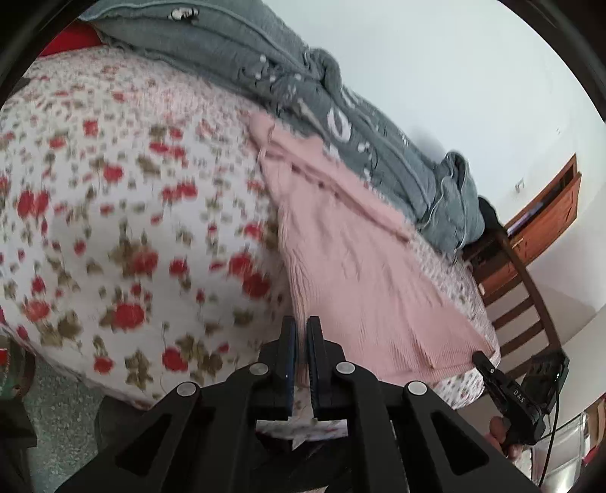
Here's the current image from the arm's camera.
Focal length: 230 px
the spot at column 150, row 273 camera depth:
136 mm
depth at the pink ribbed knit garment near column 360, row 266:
258 mm
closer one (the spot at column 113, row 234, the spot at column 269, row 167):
The spot at column 113, row 234
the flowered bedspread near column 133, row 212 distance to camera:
134 mm
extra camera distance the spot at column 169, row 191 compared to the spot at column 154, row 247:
24 mm
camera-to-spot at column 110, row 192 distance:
125 mm
